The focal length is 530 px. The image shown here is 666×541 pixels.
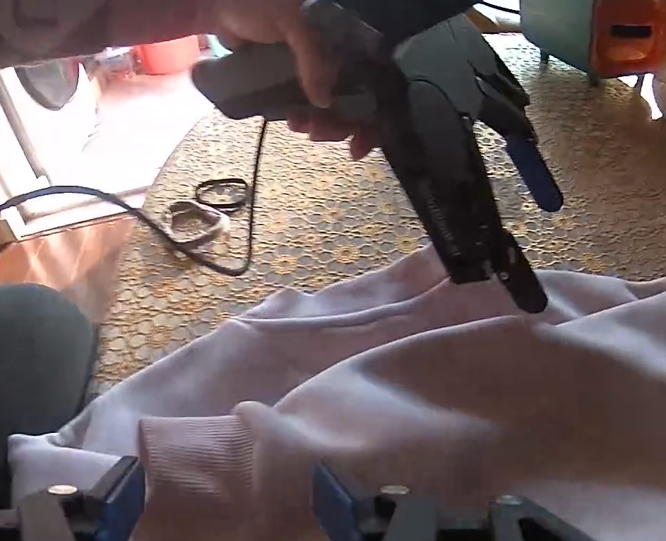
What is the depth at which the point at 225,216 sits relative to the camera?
1.411ft

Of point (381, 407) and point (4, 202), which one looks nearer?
point (381, 407)

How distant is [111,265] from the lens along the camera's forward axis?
122.2cm

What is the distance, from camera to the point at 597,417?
23.0 centimetres

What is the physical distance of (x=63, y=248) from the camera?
129.4 cm

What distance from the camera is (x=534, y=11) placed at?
59.5 cm

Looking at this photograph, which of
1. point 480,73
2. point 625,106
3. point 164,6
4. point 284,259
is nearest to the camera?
point 164,6

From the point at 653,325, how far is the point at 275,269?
259 mm

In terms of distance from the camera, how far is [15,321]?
0.31m

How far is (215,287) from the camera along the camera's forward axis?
370 millimetres

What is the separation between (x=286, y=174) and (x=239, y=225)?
0.08m

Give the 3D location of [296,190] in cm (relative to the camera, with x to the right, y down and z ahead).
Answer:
(-3.0, -7.0, 45.1)

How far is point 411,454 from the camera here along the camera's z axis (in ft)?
0.71

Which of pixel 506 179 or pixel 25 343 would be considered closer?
pixel 25 343

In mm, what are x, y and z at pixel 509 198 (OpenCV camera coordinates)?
(150, -63, 423)

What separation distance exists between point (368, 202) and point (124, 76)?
2.21 m

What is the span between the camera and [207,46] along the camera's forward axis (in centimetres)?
226.9

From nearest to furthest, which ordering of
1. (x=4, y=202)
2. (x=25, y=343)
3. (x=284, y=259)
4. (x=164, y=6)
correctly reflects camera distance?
(x=164, y=6), (x=25, y=343), (x=284, y=259), (x=4, y=202)

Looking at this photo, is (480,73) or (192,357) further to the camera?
(192,357)

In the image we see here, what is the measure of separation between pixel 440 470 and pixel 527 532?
13.8 centimetres

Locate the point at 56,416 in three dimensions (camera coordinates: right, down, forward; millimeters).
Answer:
(-172, 89, 286)

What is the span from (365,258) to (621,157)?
0.31 meters

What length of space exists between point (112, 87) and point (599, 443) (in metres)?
2.38
